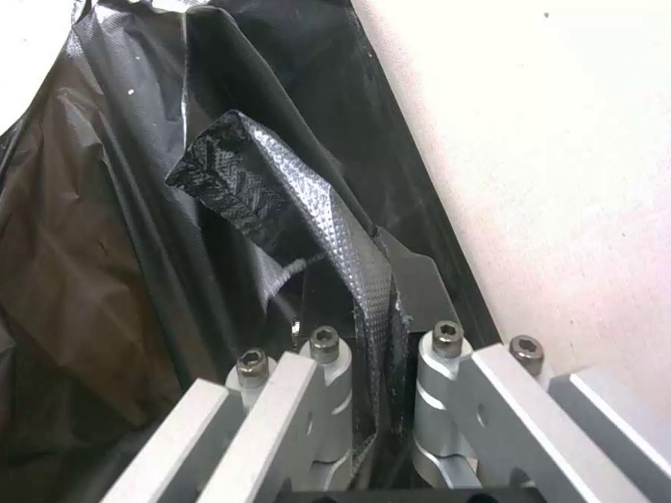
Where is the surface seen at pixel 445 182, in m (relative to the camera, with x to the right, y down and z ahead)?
(0.095, -0.045, 0.311)

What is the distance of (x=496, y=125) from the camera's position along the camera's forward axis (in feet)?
0.96

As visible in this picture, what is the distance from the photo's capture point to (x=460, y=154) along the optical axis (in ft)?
0.99

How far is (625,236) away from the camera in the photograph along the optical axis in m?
0.31

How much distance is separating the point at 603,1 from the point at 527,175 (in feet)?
0.34

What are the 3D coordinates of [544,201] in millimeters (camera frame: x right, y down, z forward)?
(178, -32, 306)

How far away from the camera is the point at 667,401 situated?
14.24 inches

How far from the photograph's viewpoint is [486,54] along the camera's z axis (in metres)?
0.28

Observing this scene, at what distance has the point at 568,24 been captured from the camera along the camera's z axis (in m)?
0.26

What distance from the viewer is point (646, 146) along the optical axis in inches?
11.15

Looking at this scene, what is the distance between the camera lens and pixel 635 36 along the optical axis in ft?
0.85

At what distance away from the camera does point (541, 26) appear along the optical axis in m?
0.26

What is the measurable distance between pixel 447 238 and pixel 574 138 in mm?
117

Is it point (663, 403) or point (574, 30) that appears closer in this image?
point (574, 30)

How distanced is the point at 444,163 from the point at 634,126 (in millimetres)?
146

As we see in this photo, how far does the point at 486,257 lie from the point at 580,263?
82 millimetres

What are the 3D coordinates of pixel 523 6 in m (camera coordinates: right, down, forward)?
(0.138, -0.136, 0.262)

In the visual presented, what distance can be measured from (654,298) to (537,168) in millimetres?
151

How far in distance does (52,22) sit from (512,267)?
0.45m
